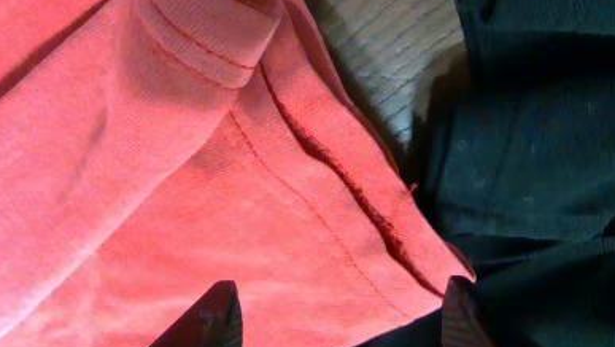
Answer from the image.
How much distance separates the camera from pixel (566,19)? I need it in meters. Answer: 0.108 m
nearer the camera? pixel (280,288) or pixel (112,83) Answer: pixel (112,83)
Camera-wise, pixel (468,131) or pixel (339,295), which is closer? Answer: pixel (468,131)
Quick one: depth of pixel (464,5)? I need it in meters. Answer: 0.114 m
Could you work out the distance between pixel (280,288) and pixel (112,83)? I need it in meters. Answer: 0.075 m
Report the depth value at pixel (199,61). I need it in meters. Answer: 0.110 m
